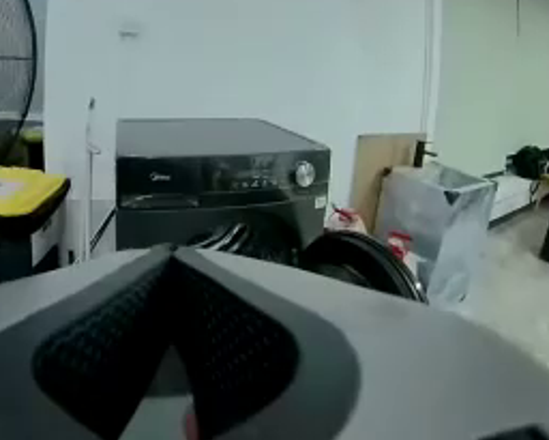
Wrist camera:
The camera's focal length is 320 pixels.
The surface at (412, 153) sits 218 cm from the camera.
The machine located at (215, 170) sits 77 cm from the camera.
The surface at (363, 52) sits 173 cm from the camera.
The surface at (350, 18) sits 159 cm from the camera.
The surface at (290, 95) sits 161 cm from the camera.
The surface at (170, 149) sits 76 cm from the camera.
